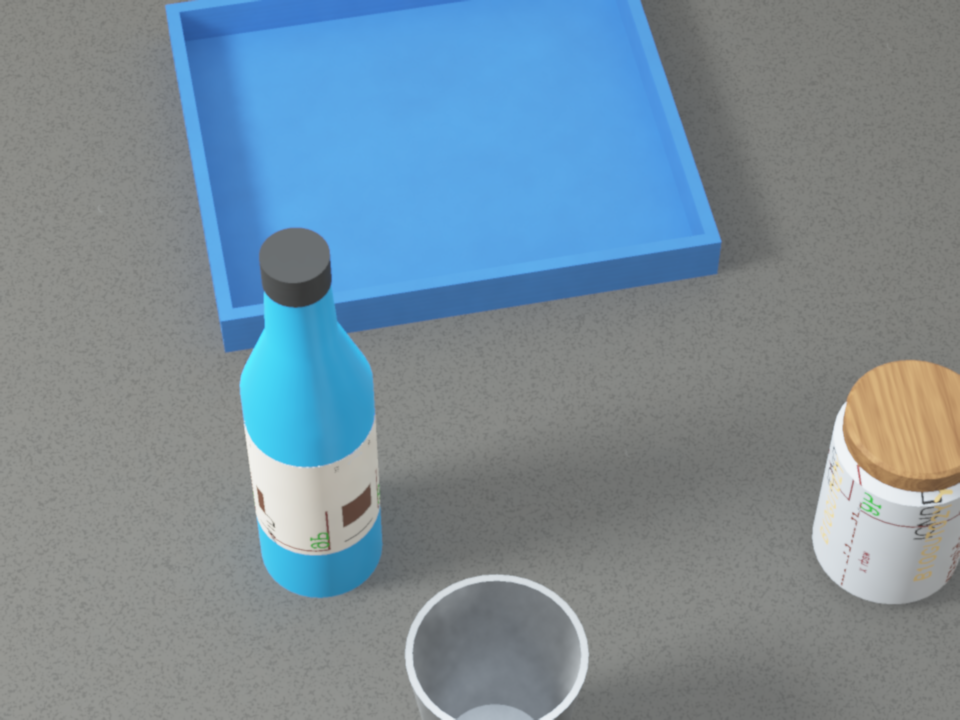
Euclidean the tray at pixel (437, 152)–the bottle at pixel (310, 428) (m)	0.32
the tray at pixel (437, 152) depth (from camera) (m)	1.35
the spot at pixel (58, 294) distance to camera (m)	1.30
